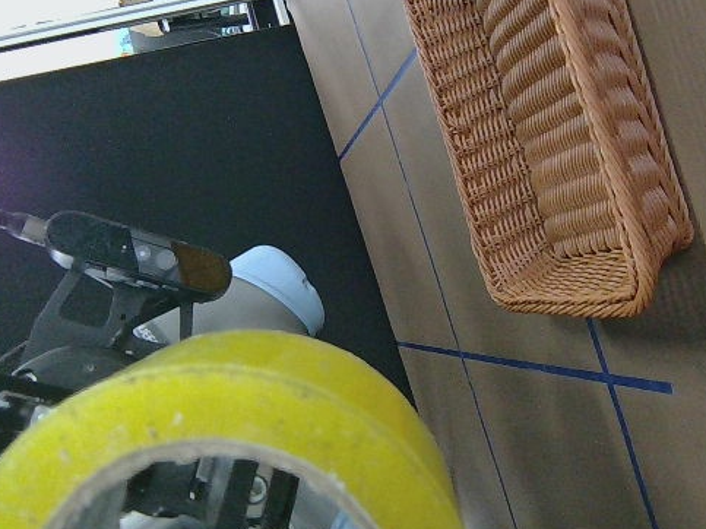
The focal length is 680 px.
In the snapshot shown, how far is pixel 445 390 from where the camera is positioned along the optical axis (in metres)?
1.148

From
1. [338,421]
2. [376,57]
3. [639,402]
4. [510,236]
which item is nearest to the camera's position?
[338,421]

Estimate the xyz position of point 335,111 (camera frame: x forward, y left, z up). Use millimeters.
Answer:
(1307, 34, 297)

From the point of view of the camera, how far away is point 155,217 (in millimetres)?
1361

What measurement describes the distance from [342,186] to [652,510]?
960mm

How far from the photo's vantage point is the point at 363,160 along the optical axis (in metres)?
1.220

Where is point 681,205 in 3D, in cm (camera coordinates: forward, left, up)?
(43.8, -21.7, 3.9)

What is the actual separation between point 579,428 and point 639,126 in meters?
0.378

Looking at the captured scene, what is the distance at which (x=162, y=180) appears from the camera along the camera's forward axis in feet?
4.490

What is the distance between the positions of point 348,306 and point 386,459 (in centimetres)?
131.2

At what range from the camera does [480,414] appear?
100.1cm

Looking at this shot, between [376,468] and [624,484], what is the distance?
617 mm

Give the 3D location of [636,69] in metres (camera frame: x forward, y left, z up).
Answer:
(0.435, -0.187, 0.129)

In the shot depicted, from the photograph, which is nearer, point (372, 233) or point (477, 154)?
point (477, 154)

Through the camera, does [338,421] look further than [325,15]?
No

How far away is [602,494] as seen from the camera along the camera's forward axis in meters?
0.692

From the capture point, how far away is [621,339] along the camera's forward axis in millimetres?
569

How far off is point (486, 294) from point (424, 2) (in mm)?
371

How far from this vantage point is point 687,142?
422 millimetres

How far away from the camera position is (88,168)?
52.79 inches

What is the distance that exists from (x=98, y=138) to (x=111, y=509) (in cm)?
132.9

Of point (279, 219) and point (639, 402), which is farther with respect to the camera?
point (279, 219)

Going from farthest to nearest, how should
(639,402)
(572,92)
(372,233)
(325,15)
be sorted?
(372,233), (325,15), (639,402), (572,92)
